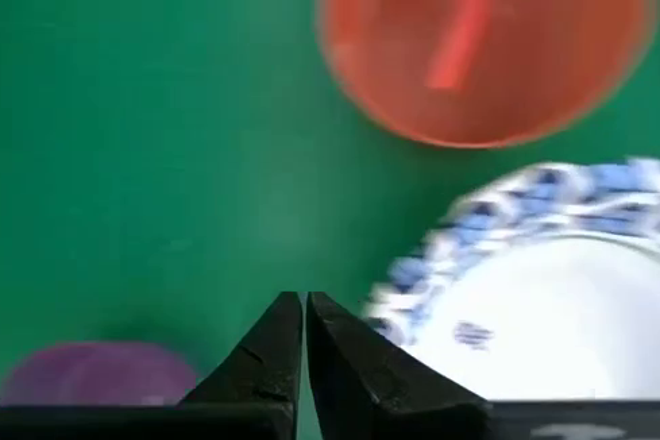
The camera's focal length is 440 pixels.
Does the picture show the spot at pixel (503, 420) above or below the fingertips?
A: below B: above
A

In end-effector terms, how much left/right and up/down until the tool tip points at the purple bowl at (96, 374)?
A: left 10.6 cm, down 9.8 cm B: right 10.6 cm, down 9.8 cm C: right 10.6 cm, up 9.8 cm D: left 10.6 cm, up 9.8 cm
A

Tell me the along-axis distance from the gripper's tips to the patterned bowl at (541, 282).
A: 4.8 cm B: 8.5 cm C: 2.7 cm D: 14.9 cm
B

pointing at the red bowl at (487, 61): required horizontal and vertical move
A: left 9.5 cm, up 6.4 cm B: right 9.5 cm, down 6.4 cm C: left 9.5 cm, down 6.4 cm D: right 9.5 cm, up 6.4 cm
D

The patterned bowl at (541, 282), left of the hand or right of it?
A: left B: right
B

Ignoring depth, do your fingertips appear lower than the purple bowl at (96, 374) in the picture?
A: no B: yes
A

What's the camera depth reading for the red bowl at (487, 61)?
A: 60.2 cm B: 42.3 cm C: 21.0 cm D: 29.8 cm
C

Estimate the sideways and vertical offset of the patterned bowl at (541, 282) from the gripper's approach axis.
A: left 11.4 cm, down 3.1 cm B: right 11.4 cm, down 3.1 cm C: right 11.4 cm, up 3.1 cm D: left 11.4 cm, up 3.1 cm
B

